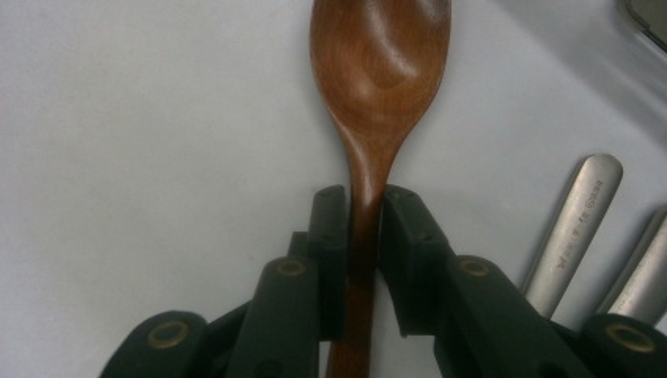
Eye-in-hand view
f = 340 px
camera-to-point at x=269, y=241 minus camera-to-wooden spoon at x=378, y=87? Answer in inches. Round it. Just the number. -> 1
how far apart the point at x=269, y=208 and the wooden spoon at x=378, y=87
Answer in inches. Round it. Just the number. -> 2
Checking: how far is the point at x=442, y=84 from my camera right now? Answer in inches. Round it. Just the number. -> 4
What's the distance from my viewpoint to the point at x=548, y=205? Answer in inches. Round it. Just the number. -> 4
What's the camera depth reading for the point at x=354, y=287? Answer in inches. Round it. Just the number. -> 3
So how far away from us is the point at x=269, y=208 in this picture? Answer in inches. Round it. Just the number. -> 4
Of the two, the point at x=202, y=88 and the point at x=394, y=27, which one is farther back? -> point at x=202, y=88
